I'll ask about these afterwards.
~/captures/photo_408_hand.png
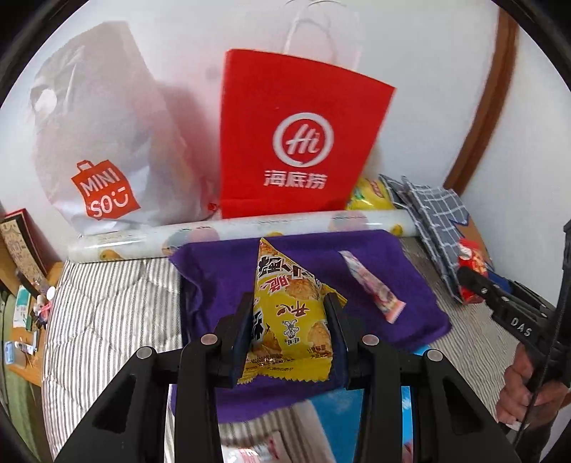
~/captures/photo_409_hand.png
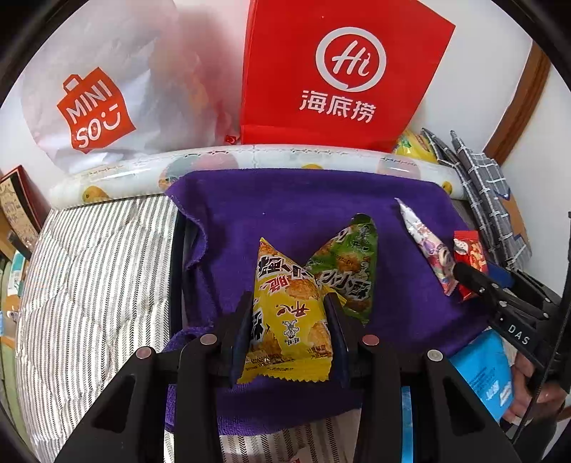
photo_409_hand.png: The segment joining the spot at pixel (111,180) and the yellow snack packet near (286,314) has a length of 9 inches.
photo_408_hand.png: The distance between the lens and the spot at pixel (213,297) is 10 inches.
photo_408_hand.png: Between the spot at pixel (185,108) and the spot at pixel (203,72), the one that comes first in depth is the spot at pixel (203,72).
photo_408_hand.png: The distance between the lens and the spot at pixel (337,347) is 3 inches.
